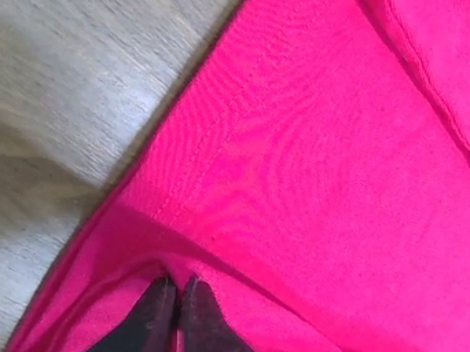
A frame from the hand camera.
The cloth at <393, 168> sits 4.1in from the gripper's fingertips.
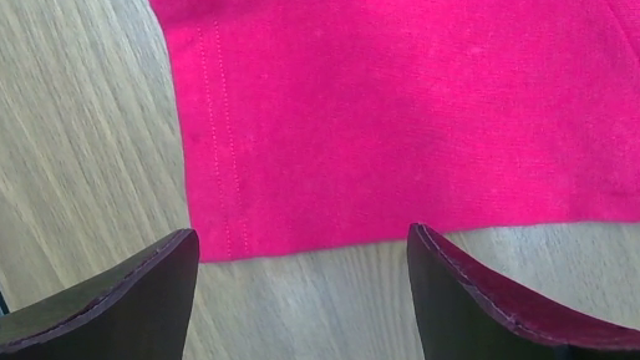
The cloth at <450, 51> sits 3.8in from the gripper's fingertips.
